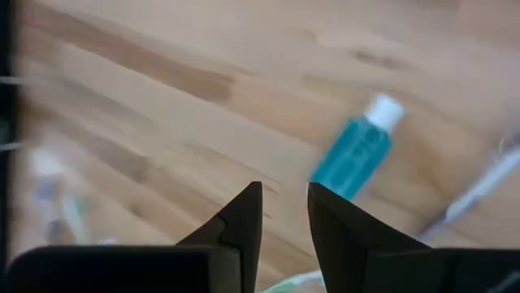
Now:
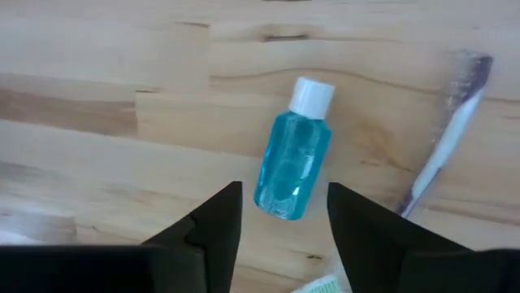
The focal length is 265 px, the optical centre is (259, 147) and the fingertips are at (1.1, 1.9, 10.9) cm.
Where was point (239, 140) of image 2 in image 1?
[312, 131]
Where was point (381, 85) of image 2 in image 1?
[446, 116]
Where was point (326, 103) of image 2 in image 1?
[394, 119]
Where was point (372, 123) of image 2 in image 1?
[428, 146]
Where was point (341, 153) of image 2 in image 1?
[394, 164]
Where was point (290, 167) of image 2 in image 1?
[350, 164]
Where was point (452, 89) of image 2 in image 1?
[506, 135]
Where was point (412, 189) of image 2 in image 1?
[447, 210]
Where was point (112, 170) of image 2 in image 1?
[195, 128]
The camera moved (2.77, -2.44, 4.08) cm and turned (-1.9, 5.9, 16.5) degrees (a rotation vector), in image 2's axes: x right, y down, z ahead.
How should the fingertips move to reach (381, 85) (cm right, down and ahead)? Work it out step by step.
In image 1: (446, 116)
Lens distortion: small
Without the rotation = (446, 116) rotated by (1.9, -5.9, -16.5) degrees = (393, 64)
Disparity in y = 64 − 85 = -21 px
Pixels from centre = 64 − 147 = -83 px
Depth = (focal length × move down − pixels from centre × move ahead) ÷ disparity = (265 × (-2.44) − (-83) × 4.08) ÷ (-21) = (-646.6 − (-338.64)) ÷ (-21) = -307.96 ÷ (-21) = 14.7 cm
Right of the camera = (x − centre x) × depth ÷ focal length = (381 − 259) × 14.7 ÷ 265 = 6.8 cm
Down from the camera = (y − centre y) × depth ÷ focal length = (85 − 147) × 14.7 ÷ 265 = -3.4 cm
From the fingertips = (right, down, depth) − fingertips = (6.8, -3.4, 14.7) − (1.1, 1.9, 10.9) = (5.7, -5.3, 3.8) cm
Would the fingertips close on that exact spot? no
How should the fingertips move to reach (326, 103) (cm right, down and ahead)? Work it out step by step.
In image 1: (394, 119)
Lens distortion: small
Without the rotation = (394, 119) rotated by (1.9, -5.9, -16.5) degrees = (348, 80)
Disparity in y = 80 − 103 = -23 px
Pixels from centre = 80 − 147 = -67 px
Depth = (focal length × move down − pixels from centre × move ahead) ÷ disparity = (265 × (-2.44) − (-67) × 4.08) ÷ (-23) = (-646.6 − (-273.36)) ÷ (-23) = -373.24 ÷ (-23) = 16.2 cm
Right of the camera = (x − centre x) × depth ÷ focal length = (326 − 259) × 16.2 ÷ 265 = 4.1 cm
Down from the camera = (y − centre y) × depth ÷ focal length = (103 − 147) × 16.2 ÷ 265 = -2.7 cm
From the fingertips = (right, down, depth) − fingertips = (4.1, -2.7, 16.2) − (1.1, 1.9, 10.9) = (3.0, -4.6, 5.3) cm
Would the fingertips close on that exact spot? no
